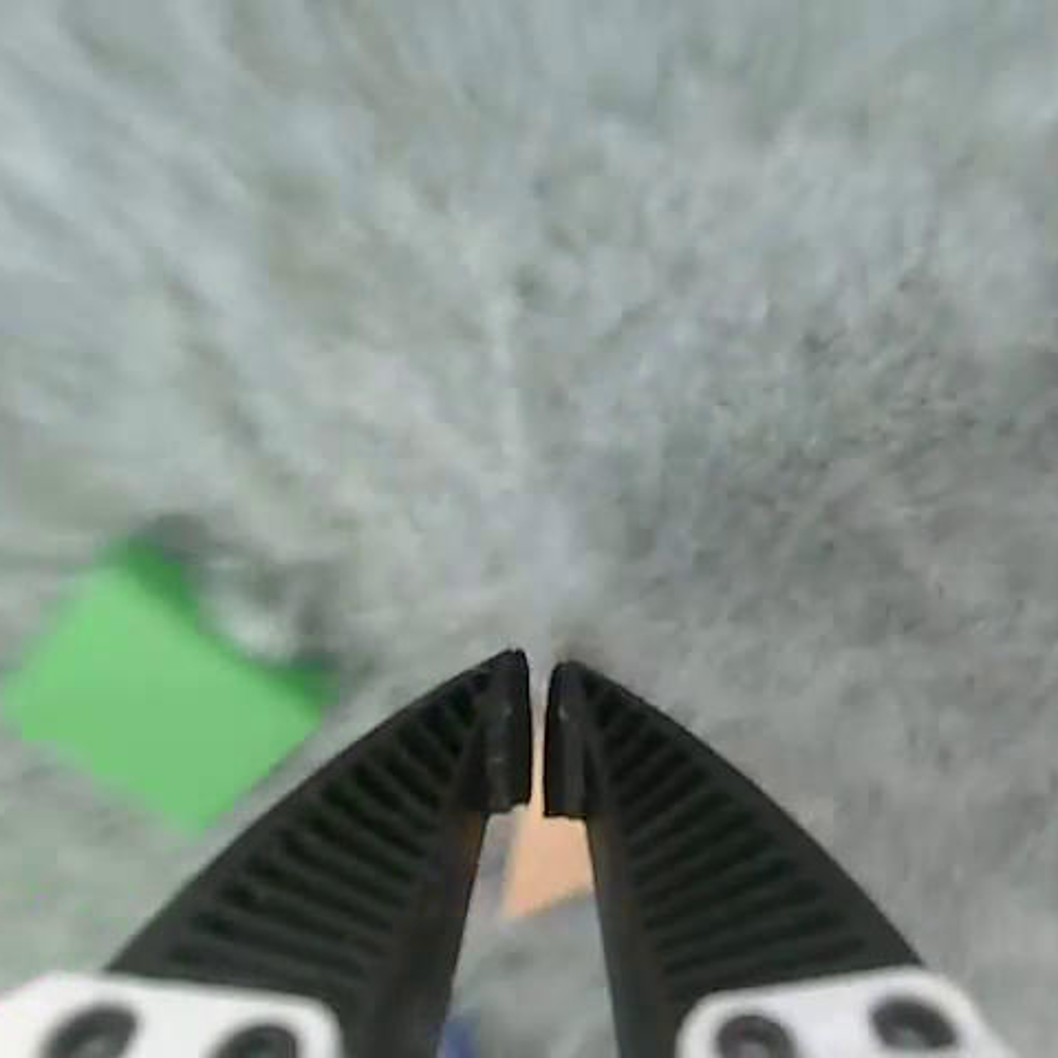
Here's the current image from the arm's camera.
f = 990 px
breadth of the green square at <148, 695>:
36 millimetres
